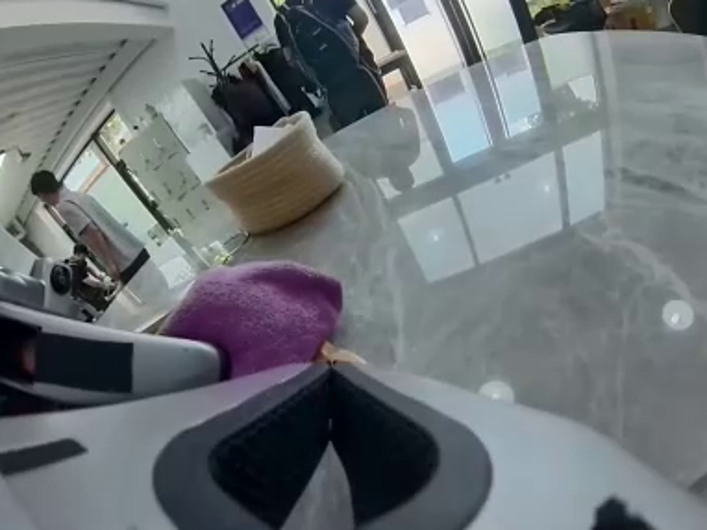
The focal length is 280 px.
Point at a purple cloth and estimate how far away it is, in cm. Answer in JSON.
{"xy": [265, 314], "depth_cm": 12.2}
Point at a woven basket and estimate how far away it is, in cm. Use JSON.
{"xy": [282, 184], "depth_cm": 29.0}
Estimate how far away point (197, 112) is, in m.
2.629
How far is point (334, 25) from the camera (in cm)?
128.0
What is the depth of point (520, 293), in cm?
13.3
